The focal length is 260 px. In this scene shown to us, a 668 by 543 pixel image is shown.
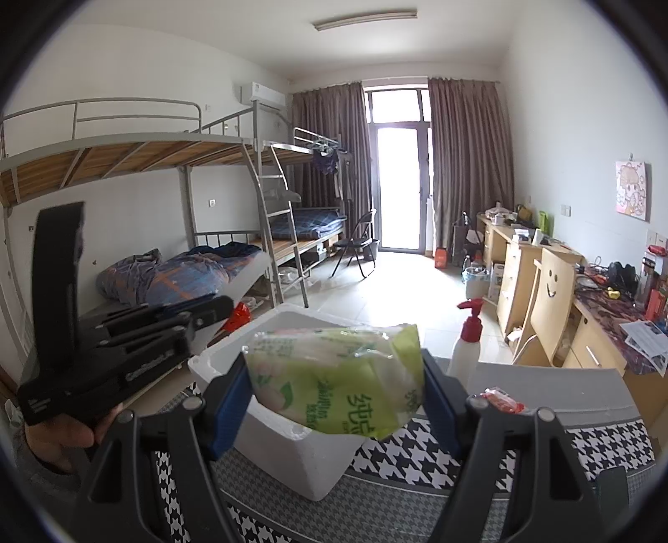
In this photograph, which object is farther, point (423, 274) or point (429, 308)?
point (423, 274)

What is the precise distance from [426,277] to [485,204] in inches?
57.14

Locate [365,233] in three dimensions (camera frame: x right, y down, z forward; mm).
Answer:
(402, -667, 3314)

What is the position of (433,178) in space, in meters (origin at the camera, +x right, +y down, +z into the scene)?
(1.402, -1.511, 3.230)

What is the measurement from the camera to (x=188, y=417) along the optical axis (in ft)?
0.210

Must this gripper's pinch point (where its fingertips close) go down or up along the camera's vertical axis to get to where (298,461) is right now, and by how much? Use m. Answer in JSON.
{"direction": "down", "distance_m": 0.114}

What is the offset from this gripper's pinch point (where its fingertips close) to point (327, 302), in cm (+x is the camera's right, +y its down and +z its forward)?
(-7.2, 13.7, 232.8)

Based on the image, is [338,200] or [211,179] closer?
[211,179]

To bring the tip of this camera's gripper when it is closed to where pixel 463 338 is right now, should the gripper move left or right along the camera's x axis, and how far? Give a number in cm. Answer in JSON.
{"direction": "right", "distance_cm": 16.2}

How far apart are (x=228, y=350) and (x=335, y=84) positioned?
429.9 centimetres

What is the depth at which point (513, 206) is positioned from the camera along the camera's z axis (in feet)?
9.267

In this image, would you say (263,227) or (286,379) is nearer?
(286,379)

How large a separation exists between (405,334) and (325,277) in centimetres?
297.7

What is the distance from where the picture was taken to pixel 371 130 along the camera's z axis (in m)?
3.360

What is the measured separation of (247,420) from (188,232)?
8.713 ft

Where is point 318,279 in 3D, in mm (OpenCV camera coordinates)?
(-191, -57, 3020)

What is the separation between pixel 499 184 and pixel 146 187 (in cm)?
420.4

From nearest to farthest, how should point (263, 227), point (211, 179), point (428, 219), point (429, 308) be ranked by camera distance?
point (263, 227) < point (429, 308) < point (211, 179) < point (428, 219)

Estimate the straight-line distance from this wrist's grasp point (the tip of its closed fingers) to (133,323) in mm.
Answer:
162

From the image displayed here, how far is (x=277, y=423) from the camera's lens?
0.586 feet

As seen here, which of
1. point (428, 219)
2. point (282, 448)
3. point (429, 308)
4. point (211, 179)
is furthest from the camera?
point (428, 219)

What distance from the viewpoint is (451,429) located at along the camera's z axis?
0.067 m

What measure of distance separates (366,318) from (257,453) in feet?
6.398

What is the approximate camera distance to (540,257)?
1286mm

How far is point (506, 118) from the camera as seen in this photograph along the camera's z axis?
2.416 metres

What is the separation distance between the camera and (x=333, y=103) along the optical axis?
3253 millimetres

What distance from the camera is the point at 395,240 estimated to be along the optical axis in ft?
12.807
